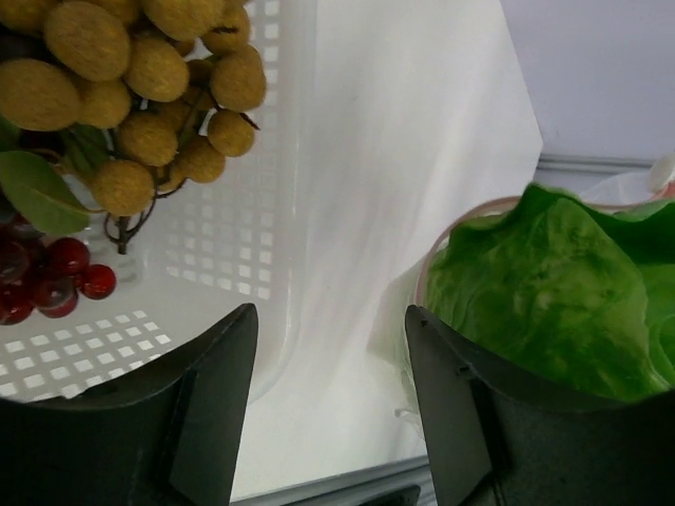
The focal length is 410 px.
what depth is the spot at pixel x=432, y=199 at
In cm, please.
55.5

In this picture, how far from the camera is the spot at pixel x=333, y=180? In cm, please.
39.2

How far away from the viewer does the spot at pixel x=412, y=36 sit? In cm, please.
44.2

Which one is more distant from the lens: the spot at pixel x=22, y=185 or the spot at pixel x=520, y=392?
spot at pixel x=22, y=185

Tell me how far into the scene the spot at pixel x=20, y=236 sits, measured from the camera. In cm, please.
17.8

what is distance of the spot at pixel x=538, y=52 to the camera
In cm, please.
67.1

